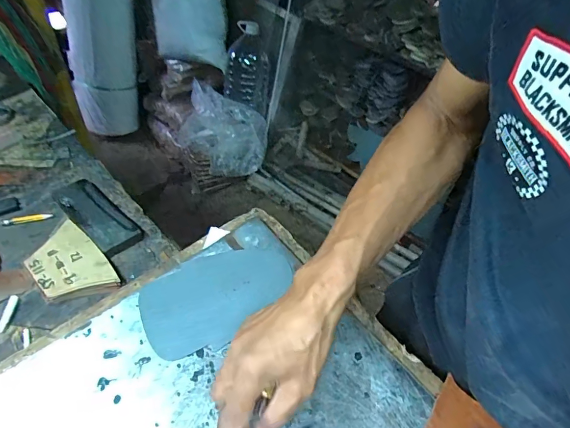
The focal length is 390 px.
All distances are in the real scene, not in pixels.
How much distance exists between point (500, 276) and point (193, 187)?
1.554m

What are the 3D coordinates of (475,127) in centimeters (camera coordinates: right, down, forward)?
(18.5, -8.4, 37.7)

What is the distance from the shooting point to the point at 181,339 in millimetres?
393

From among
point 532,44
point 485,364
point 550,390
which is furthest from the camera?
point 485,364

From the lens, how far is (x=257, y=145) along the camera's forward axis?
1720 mm

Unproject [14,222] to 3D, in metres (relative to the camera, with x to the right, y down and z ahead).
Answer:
(-0.359, 0.011, 0.516)

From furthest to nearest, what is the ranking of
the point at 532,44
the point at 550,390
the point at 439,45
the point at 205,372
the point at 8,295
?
the point at 439,45
the point at 8,295
the point at 205,372
the point at 550,390
the point at 532,44

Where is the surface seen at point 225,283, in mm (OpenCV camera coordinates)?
(-66, 77, 432)

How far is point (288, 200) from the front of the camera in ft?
5.803

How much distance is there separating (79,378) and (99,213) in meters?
0.224

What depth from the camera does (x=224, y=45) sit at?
5.524ft

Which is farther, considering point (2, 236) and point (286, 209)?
point (286, 209)

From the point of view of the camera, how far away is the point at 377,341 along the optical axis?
1.312 feet

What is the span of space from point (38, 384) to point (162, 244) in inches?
7.87

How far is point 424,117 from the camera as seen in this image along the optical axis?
14.22 inches

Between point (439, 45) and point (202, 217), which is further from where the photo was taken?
point (202, 217)

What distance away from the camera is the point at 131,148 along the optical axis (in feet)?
6.305

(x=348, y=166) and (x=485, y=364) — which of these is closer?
(x=485, y=364)

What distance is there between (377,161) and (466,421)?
0.254 m

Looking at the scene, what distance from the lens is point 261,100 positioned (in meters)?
1.723

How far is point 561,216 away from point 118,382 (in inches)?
15.19

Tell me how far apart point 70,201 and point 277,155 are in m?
1.356

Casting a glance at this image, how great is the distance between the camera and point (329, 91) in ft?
5.598
